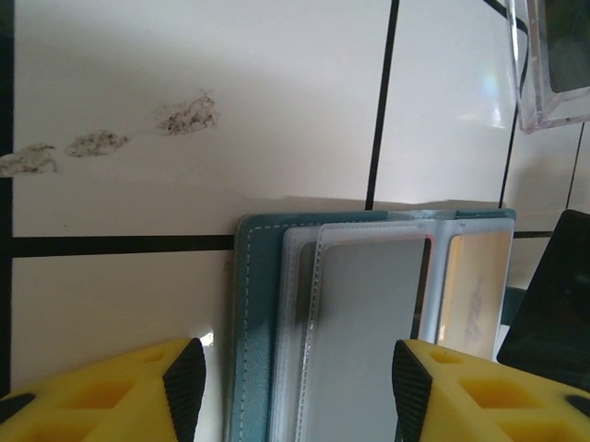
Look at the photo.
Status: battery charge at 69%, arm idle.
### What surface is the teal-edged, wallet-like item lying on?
White tiles with dark lines

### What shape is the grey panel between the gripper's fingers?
Rectangular

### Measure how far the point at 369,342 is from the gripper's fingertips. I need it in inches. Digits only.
1.5

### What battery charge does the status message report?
The battery charge is 69%.

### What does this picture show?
A teal-edged, wallet-like item with clear pockets lies on white tiles with dark lines and smudges, between two yellow and black gripper fingers, with a clear plastic item and a dark object at the right.

